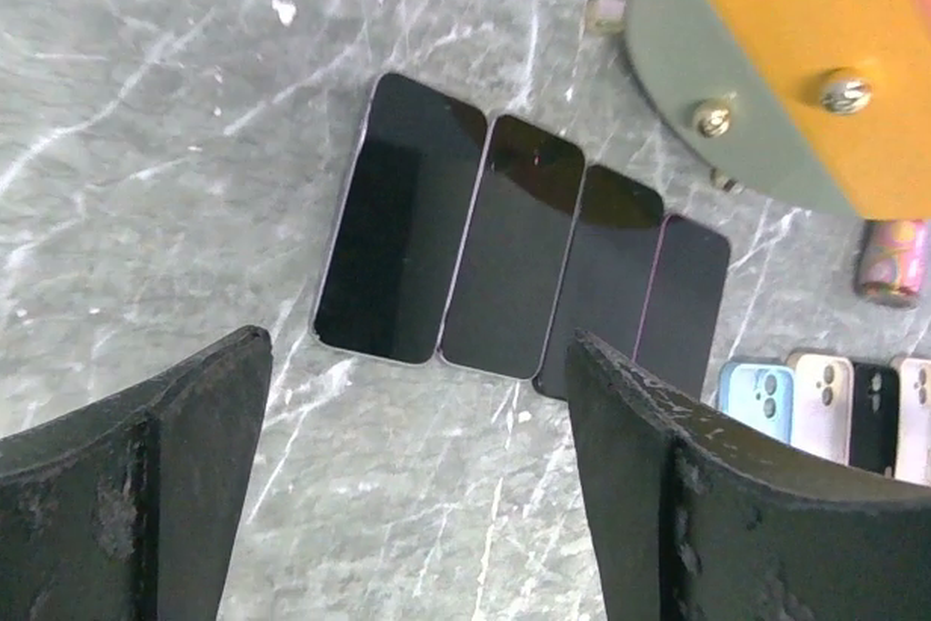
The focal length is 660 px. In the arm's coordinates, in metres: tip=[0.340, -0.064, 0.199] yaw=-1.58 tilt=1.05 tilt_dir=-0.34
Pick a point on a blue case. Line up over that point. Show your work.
Blue case: pixel (757, 386)
Where the gripper would land: (236, 322)
Gap right in the image ≈ 0.386 m
Gap up in the image ≈ -0.047 m
Image right, in the arm's axes = (cos(yaw), sin(yaw)) = (cos(-1.58), sin(-1.58)) = (-0.009, -1.000)
Image up, in the arm's axes = (-sin(yaw), cos(yaw)) = (1.000, -0.009)
Move = gap right × image right + gap up × image up = 0.386 × (-0.009, -1.000) + (-0.047) × (1.000, -0.009) = (-0.050, -0.386) m
New position = tip + move = (0.340, -0.064) + (-0.050, -0.386) = (0.290, -0.450) m
Length of the move = √((-0.050)² + (-0.386)²) = 0.389 m
Lined up before moving (within 0.02 m)? 0.389 ≥ 0.02, so no
